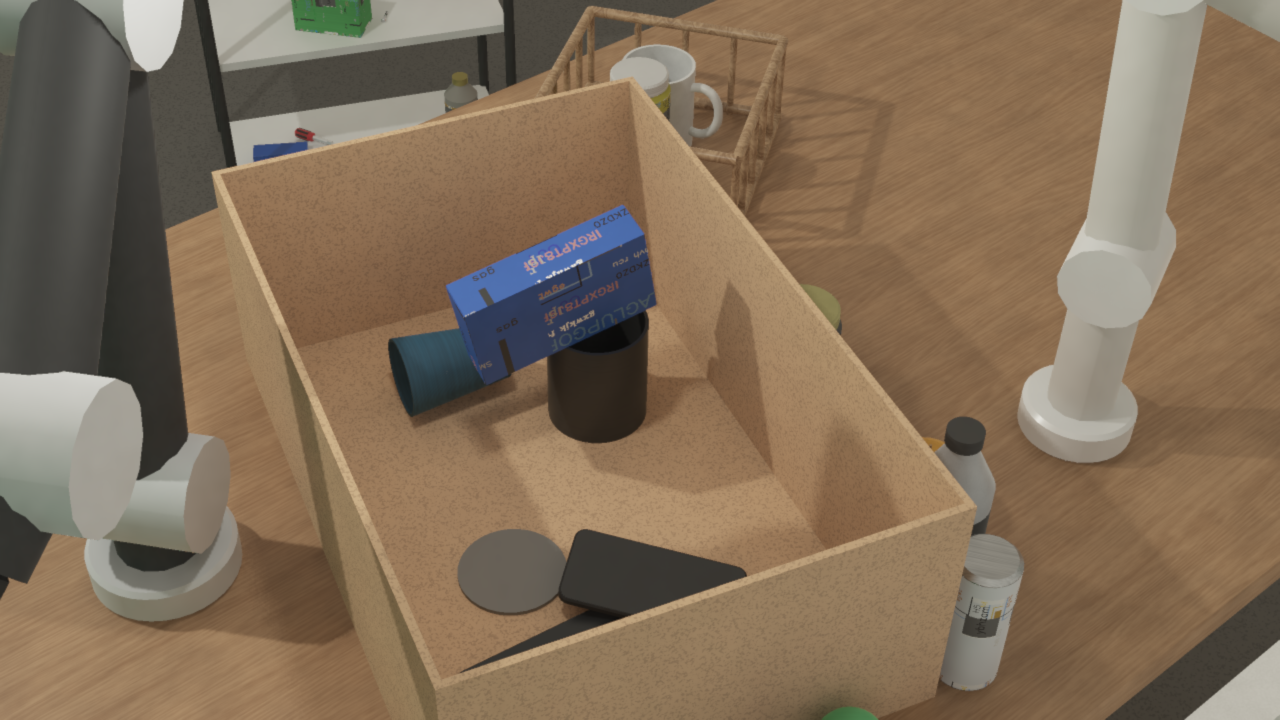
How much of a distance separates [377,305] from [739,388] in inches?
14.43

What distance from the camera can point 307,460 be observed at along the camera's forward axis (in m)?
1.36

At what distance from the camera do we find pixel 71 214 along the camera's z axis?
1015 millimetres

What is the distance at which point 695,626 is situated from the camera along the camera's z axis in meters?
1.12

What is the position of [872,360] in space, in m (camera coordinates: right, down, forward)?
(0.225, 0.000, 1.617)

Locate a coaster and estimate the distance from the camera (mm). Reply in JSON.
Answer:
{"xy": [511, 572], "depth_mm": 1402}

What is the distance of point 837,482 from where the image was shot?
1373 millimetres

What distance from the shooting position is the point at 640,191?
1.62 meters

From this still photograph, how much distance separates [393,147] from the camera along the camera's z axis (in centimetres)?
151.0

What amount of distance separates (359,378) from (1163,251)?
28.89 inches

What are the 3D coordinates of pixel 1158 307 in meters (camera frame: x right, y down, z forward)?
(0.521, -0.053, 1.684)

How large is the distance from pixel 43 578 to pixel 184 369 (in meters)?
0.27

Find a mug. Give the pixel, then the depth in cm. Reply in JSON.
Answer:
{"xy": [601, 383], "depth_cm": 147.3}

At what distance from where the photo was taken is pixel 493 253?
1638mm

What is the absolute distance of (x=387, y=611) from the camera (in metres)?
1.16

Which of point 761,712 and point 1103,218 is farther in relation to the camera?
point 1103,218

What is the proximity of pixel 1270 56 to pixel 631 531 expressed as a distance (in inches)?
43.63

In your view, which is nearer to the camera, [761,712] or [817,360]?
[761,712]

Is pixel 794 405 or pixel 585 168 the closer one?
pixel 794 405
